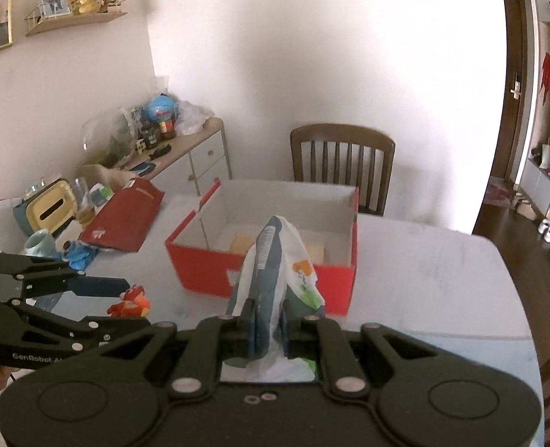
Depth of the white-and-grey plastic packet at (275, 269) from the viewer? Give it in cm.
13.3 cm.
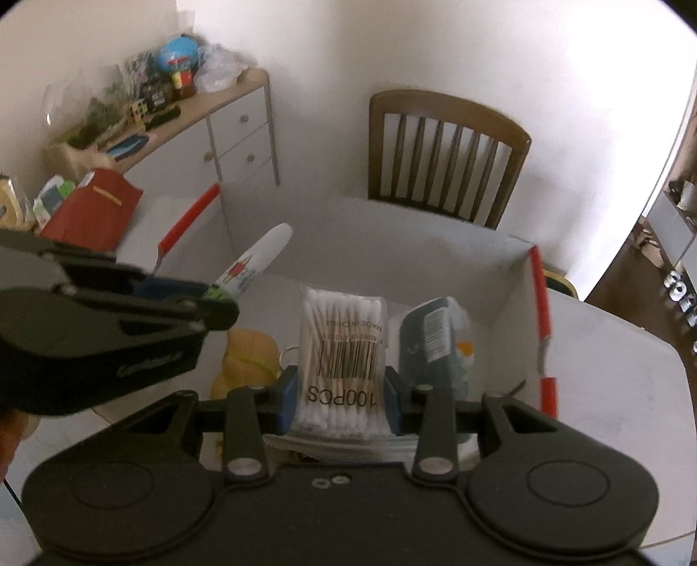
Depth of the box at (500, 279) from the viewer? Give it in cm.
24.7 cm.
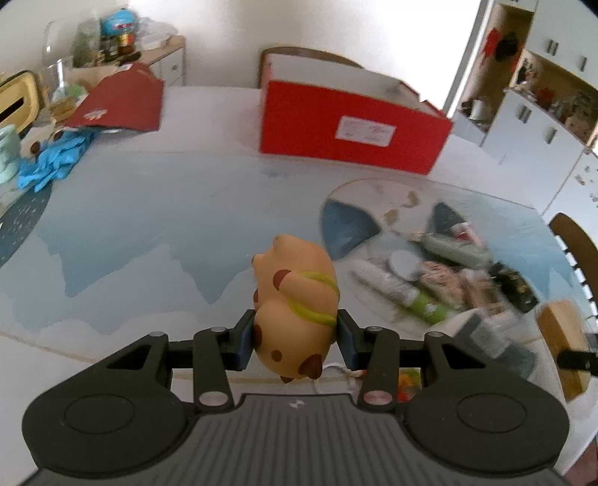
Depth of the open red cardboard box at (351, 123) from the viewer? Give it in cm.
34.5 cm.
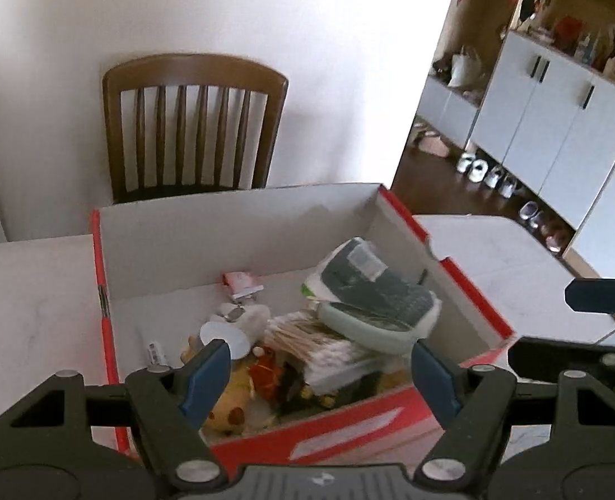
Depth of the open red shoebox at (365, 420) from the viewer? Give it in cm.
25.0 cm.
